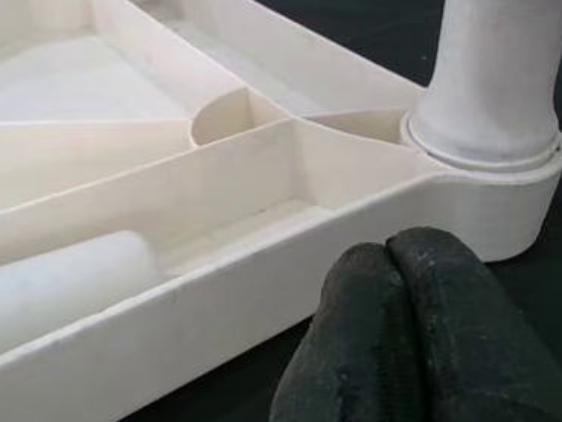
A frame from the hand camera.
Need depth of the surface at <308, 352> from the camera.
about 0.070 metres
Say the depth of the surface at <200, 160>.
about 0.179 metres
Measure the surface at <308, 352> to the surface at <416, 401>, straight line.
about 0.014 metres
From this vantage point, how far off is the surface at <76, 23>?
about 0.341 metres
What is the depth value of the surface at <232, 380>?
about 0.154 metres
